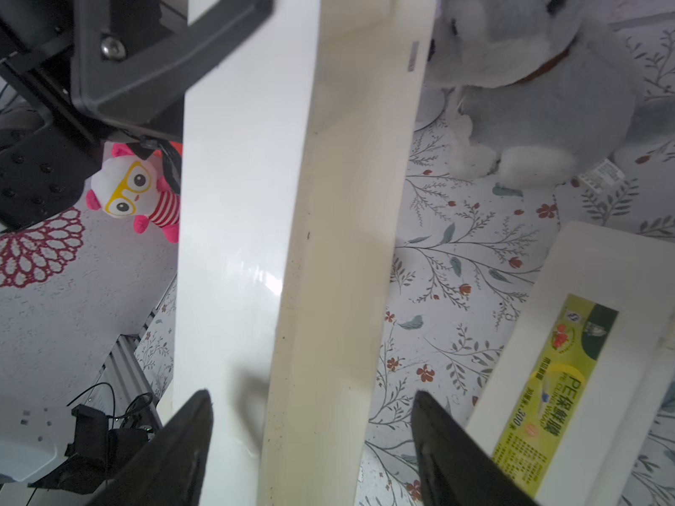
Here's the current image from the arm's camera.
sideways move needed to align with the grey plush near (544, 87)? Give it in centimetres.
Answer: 19.0 to the right
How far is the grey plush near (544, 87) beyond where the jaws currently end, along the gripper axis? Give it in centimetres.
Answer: 20.2
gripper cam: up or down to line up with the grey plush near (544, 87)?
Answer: up
